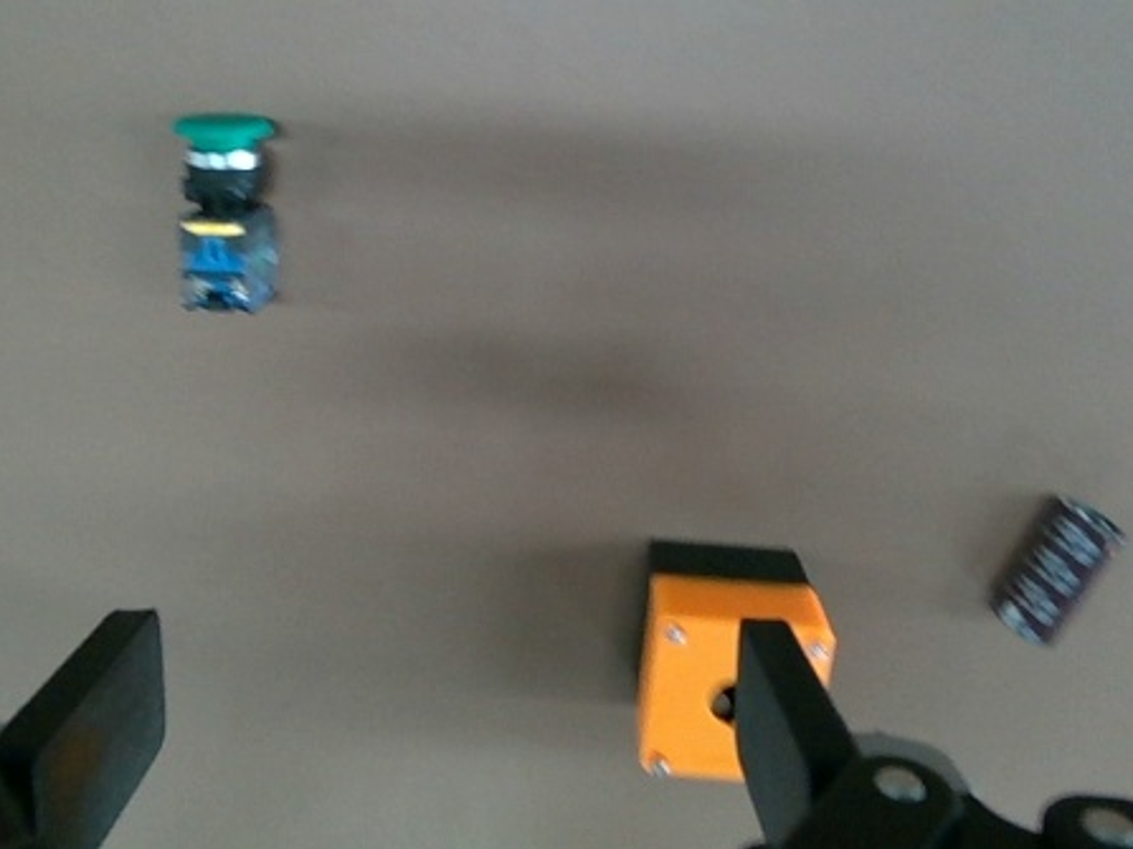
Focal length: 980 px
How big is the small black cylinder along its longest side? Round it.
around 6 centimetres

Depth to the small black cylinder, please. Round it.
around 43 centimetres

